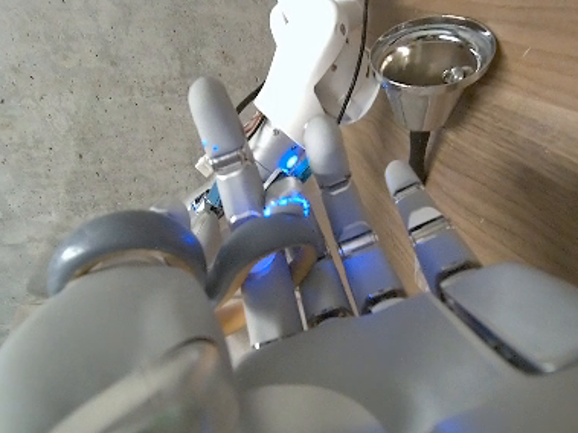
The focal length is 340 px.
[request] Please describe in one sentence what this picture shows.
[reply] The picture shows a grey robotic hand with several fingers extended near curved grey shapes, lit by blue lights, with a white mechanical device and a shiny, flared metal object on a wood-grain surface beyond it.
[request] depth from camera for the bell located at <429, 54>
[reply] 24.6 centimeters.
[request] camera to the spot at <145, 6> distance pls
[reply] 74.9 centimeters.
[request] What's farther from the viewpoint: the spot at <479, 48> or the spot at <127, 69>?
[reply] The spot at <127, 69>.
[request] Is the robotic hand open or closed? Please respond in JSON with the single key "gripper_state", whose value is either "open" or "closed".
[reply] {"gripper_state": "open"}
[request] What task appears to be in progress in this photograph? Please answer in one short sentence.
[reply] A robotic hand appears to be handling a curved grey object, although the exact purpose is unclear.
[request] Assess if the spot at <41, 278> is at a larger distance from the camera than the spot at <507, 249>. Write 1 for yes and 0 for no.
[reply] 1
